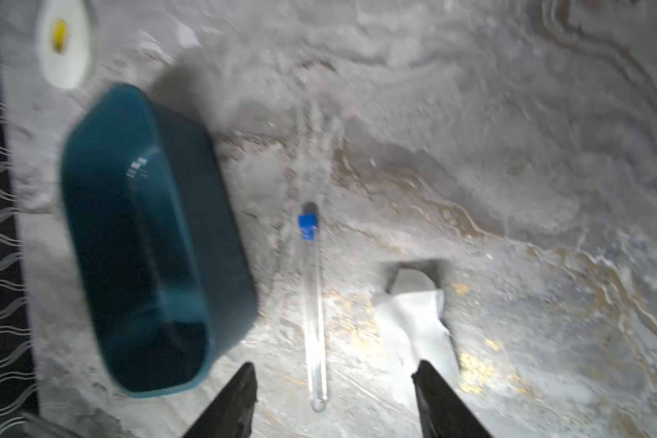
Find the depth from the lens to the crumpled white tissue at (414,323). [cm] 18.2
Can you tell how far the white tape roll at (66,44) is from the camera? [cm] 35.6
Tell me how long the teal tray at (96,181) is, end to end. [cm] 24.3
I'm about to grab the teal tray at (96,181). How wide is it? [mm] 168
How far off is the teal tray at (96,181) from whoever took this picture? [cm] 28.1
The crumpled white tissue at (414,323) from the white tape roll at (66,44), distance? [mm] 546
